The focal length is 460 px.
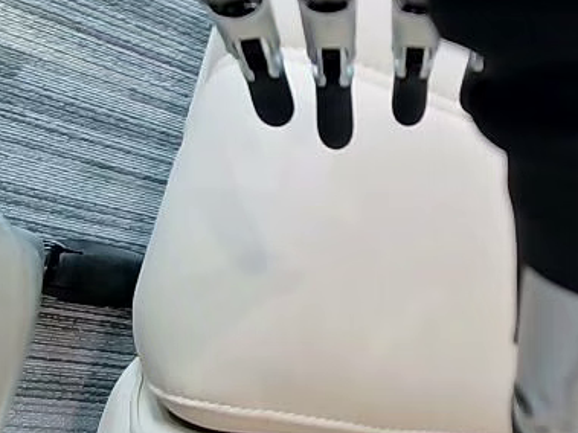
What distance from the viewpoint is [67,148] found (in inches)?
23.35

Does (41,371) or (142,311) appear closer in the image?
(142,311)

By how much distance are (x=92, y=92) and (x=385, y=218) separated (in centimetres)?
47.0

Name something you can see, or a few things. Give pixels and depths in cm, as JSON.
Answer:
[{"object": "grey striped carpet", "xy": [12, 69], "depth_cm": 58.8}]

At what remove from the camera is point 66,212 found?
23.08 inches

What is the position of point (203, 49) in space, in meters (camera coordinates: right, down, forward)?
(-0.110, -0.225, 0.653)

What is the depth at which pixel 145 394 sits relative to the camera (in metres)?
0.278

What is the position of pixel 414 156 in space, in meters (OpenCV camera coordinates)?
(0.077, -0.038, 0.274)

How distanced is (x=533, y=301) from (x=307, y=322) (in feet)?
0.631

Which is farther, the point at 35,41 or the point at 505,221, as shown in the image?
the point at 35,41

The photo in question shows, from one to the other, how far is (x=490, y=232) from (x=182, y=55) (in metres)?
0.498

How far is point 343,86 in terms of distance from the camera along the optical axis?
0.526ft

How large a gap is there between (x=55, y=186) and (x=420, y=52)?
0.533m

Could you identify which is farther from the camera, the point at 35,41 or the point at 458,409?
the point at 35,41

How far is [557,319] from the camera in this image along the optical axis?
0.205 ft

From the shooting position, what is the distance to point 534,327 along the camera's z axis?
2.65 inches

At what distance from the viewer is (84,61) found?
2.001 feet

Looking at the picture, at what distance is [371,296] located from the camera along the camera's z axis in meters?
0.259
